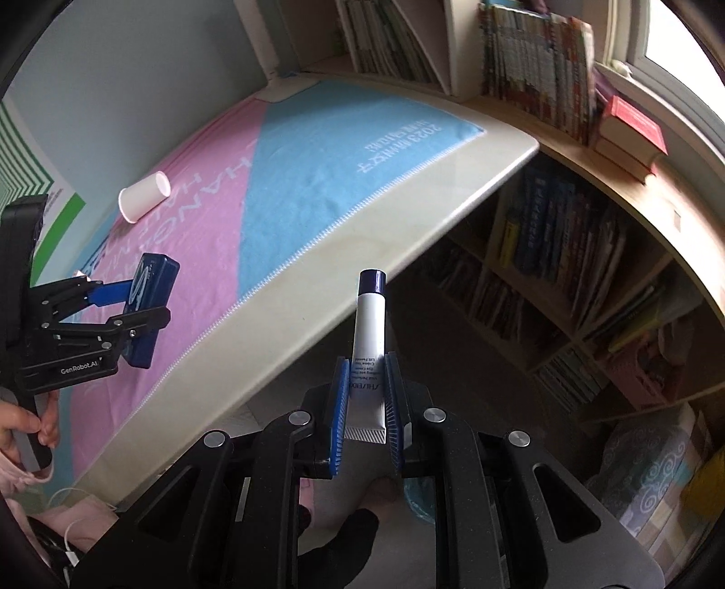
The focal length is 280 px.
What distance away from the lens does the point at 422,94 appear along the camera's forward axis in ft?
1.202

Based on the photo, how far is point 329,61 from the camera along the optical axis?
574mm

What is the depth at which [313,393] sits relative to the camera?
0.093 metres

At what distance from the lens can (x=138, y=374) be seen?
22.5cm

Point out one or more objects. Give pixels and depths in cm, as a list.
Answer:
- dark blue cap (371, 282): 13.3 cm

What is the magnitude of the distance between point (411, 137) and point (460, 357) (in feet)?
2.562

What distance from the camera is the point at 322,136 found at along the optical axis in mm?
342

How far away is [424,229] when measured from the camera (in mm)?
240

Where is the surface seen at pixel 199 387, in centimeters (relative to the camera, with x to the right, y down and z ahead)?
(-15.1, 8.3, 20.8)

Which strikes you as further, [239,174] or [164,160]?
[164,160]

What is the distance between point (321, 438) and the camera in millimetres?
72

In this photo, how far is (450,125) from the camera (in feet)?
1.008

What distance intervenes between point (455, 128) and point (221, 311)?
1.145ft

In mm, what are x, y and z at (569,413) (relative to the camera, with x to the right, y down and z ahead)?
(705, 410, 710)

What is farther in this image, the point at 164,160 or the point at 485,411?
the point at 485,411

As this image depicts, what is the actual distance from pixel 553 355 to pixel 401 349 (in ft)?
1.683

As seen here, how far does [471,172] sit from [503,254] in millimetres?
386

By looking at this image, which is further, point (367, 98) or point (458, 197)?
point (367, 98)
